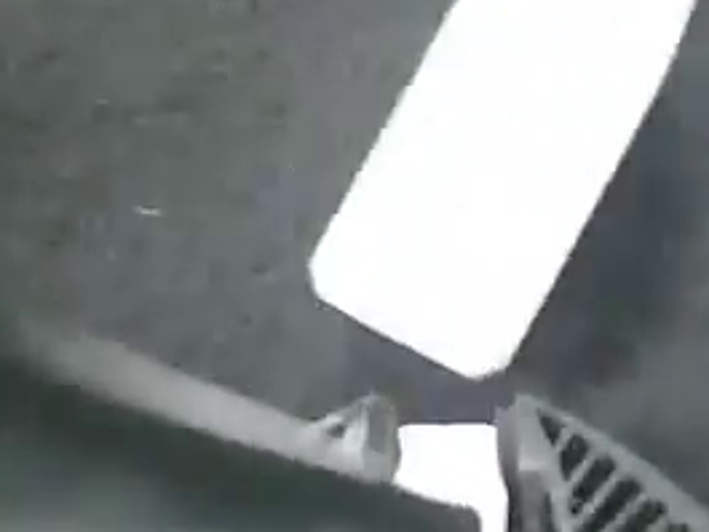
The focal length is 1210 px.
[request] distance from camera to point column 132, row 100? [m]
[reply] Approx. 0.151 m.
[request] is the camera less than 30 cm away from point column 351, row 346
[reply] Yes.
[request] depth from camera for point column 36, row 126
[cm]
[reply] Approx. 15.2 cm.
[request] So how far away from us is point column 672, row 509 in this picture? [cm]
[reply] Approx. 10.5 cm.
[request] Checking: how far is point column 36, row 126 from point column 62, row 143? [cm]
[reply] Approx. 0.4 cm.
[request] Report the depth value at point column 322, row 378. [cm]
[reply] Approx. 14.2 cm.
